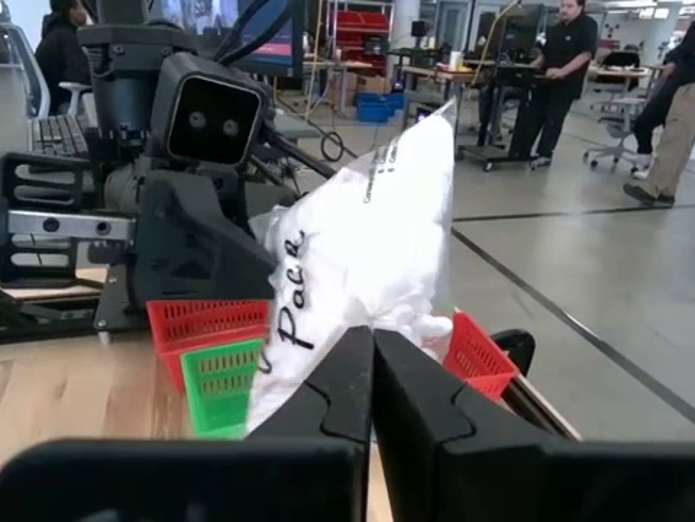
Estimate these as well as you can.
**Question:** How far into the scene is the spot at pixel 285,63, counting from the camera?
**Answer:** 0.84 meters

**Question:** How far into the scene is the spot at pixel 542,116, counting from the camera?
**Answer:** 4.80 meters

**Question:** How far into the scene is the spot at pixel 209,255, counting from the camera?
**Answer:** 0.20 meters

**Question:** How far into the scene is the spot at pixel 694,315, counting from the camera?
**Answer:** 2.59 meters

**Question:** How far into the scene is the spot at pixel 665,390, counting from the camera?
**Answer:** 1.98 meters

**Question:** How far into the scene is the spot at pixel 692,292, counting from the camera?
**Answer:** 2.84 meters

